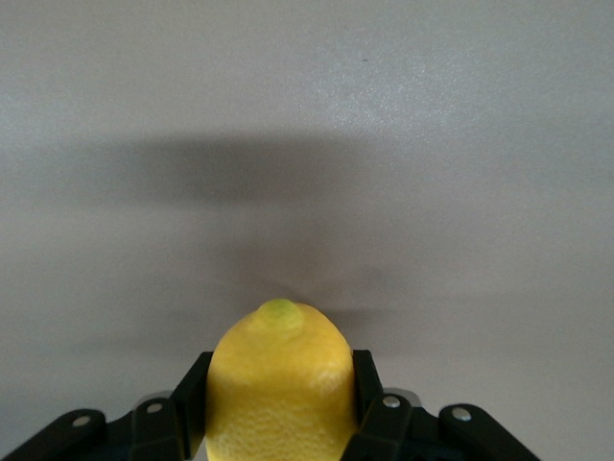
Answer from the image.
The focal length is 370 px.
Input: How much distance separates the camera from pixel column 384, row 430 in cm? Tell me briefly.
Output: I'd estimate 9.7 centimeters.
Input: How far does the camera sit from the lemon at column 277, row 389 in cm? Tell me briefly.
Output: About 12.9 centimeters from the camera.
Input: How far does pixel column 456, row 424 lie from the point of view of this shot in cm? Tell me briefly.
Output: About 10.1 centimeters from the camera.
